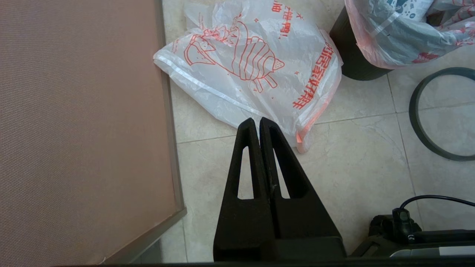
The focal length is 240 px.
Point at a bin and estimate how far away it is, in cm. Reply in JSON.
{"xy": [353, 61], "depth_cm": 59.4}
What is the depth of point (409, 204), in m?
0.639
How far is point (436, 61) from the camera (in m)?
0.692
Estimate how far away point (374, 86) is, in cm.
68.9
